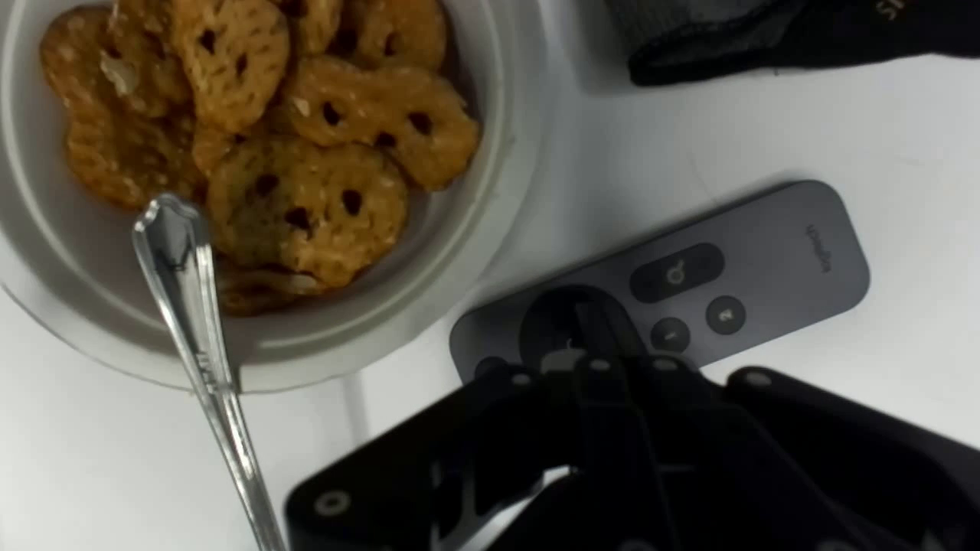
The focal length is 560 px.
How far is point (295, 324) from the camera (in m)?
0.157
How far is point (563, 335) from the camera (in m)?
0.192
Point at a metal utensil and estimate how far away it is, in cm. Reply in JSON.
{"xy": [204, 335], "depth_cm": 13.5}
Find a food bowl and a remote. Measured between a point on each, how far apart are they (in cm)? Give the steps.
Food bowl: at (490, 229), depth ~ 13.8 cm
Remote: at (778, 263), depth ~ 18.8 cm
Offset in the image plane ~ 9.6 cm
Depth offset = 18.8 - 13.8 = 5.0 cm
Distance = sqrt(offset in the image plane**2 + depth offset**2) = sqrt(9.6**2 + 5.0**2) = 10.8 cm
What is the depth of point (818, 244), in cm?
18.8
